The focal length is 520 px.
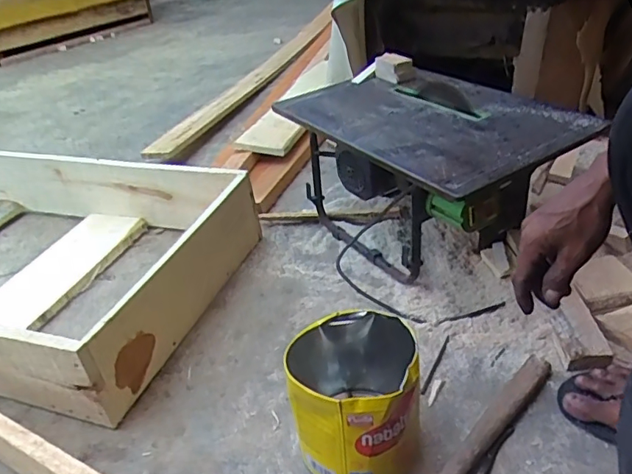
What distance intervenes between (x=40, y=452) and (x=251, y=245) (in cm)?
51.8

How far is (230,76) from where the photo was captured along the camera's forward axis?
1.818 m

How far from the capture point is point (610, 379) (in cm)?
65.0

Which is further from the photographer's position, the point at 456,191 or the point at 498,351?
the point at 498,351

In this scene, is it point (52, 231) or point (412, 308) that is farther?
point (52, 231)

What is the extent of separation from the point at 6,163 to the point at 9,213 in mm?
126

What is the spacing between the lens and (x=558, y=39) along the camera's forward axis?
1.057 m

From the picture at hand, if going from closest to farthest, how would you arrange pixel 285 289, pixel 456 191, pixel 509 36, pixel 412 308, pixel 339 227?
pixel 456 191
pixel 412 308
pixel 285 289
pixel 339 227
pixel 509 36

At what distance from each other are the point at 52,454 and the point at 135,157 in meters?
1.018

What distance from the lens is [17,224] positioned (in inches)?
46.83

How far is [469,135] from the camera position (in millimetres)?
778

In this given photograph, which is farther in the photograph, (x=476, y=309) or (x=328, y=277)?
(x=328, y=277)

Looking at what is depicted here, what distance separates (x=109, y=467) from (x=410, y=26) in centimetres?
104.2

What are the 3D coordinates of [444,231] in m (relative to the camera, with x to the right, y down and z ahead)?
(0.240, -0.010, 0.970)

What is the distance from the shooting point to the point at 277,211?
3.746ft

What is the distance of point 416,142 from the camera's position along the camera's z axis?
0.784m

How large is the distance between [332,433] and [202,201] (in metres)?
0.629

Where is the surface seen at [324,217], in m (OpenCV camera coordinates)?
(0.016, -0.038, 1.018)

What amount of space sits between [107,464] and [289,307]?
1.150ft

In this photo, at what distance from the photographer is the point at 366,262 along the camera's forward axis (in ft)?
3.073

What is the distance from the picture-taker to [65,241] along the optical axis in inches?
42.54

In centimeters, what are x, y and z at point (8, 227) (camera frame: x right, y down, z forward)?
(-69.5, -2.1, 117.5)

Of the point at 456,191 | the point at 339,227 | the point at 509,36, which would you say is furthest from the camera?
the point at 509,36
